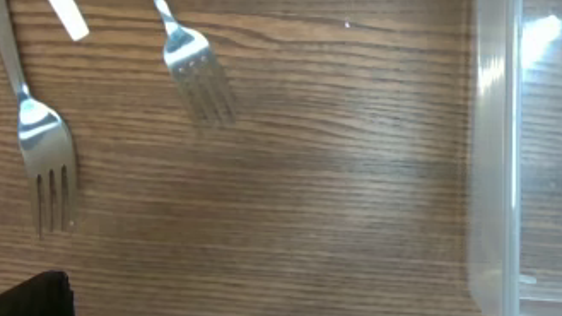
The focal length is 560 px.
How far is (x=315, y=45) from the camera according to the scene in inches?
11.28

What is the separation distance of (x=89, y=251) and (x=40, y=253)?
0.025 m

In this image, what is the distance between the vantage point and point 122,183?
0.970 feet

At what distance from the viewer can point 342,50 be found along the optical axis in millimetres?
285

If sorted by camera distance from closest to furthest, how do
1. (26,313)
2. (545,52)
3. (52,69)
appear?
(26,313) < (545,52) < (52,69)

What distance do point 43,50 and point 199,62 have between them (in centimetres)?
8.1

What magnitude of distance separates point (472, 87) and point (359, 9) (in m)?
0.072

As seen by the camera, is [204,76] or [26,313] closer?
[26,313]

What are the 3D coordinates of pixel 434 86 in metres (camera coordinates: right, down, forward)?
(0.081, -0.037, 0.281)

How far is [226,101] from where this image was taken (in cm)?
29.1

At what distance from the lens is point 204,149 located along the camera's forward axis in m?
0.292

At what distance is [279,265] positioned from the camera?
28.9 centimetres

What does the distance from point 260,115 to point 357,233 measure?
0.257ft

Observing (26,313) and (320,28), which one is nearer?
(26,313)

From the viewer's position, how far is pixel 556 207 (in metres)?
0.276

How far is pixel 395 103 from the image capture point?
283 millimetres

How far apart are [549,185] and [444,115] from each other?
0.065m

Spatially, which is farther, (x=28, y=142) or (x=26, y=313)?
(x=28, y=142)

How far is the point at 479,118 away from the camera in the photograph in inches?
10.98

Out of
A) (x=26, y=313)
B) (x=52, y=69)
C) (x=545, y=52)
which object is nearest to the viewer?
(x=26, y=313)

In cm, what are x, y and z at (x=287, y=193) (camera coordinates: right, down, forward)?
(0.5, 1.8, 28.8)

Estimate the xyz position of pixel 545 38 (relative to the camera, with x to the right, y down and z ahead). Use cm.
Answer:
(14.0, -6.3, 27.6)

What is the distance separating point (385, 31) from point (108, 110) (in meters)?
0.149
